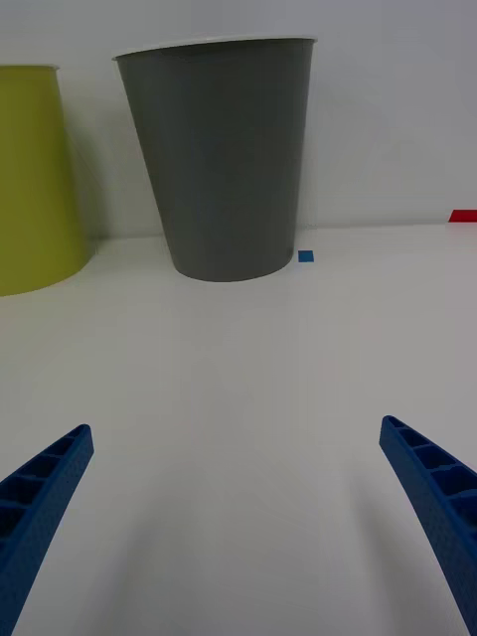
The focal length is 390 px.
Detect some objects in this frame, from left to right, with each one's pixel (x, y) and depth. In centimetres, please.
1. yellow cup: [43, 242], 44.5 cm
2. gray cup: [220, 126], 34.5 cm

